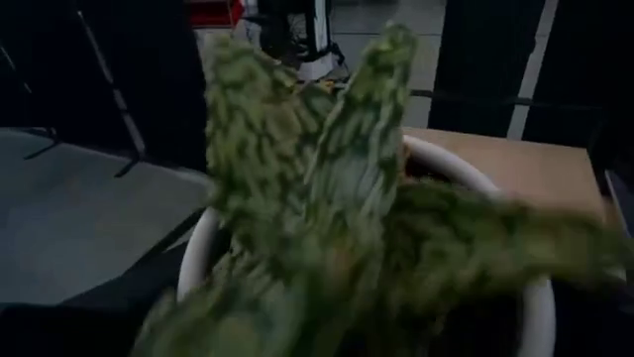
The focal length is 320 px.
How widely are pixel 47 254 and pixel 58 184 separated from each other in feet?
2.273

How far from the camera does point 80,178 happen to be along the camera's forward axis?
2.001 m

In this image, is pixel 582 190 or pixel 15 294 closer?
pixel 582 190

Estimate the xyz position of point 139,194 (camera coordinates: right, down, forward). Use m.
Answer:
(-1.014, 0.075, 1.791)

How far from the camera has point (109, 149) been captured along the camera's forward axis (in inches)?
86.47

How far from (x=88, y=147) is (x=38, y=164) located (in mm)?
318

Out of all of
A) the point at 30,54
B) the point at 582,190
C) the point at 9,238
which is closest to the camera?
the point at 582,190

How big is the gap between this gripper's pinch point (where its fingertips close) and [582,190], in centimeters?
17.5

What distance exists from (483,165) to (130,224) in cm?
173.4

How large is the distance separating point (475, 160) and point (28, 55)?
105.72 inches

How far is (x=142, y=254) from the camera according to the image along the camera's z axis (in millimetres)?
1407

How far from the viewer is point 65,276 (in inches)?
52.49

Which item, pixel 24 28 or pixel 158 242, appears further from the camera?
pixel 24 28

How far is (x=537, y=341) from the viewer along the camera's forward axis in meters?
0.075

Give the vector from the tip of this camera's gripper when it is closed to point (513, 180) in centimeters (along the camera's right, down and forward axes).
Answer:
(11.8, -1.9, 10.0)

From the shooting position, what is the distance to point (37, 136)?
100.61 inches

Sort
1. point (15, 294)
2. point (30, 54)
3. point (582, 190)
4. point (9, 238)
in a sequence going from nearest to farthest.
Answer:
point (582, 190), point (15, 294), point (9, 238), point (30, 54)

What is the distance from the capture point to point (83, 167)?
83.01 inches

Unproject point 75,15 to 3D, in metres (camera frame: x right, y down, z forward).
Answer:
(-1.216, -0.829, 1.581)

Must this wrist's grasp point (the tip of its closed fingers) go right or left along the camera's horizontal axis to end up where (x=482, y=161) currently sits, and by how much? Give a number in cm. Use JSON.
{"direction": "right", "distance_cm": 10.7}

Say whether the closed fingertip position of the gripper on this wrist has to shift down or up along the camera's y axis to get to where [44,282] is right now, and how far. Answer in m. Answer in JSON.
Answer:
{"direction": "down", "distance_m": 0.399}

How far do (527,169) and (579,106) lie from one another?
0.435 meters

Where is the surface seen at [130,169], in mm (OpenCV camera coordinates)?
(-1209, -80, 2035)

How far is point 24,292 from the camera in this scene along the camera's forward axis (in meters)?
1.286

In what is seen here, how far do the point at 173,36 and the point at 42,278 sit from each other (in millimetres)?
1170

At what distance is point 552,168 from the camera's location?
0.215 metres

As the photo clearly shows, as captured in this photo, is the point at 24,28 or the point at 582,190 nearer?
the point at 582,190
